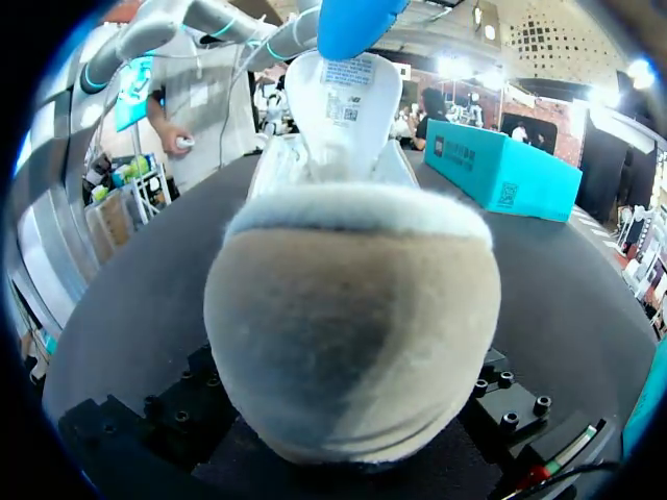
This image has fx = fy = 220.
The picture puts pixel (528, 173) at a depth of 27.3 cm.
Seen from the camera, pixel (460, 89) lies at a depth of 322.1 cm.
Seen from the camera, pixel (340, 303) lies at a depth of 4.1 cm.
